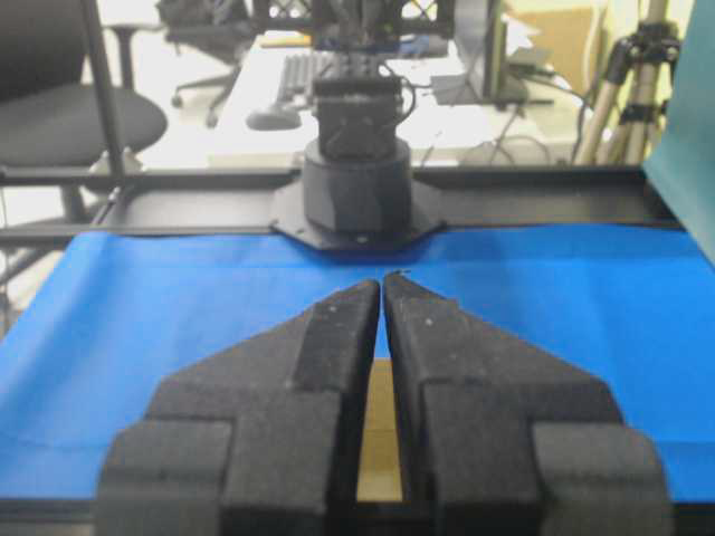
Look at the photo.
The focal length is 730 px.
| camera depth of point <105, 400> | 56.9 cm. |
| point <68, 347> z-depth | 62.7 cm. |
| point <426, 220> depth | 81.5 cm. |
| camera range to point <516, 266> | 74.5 cm. |
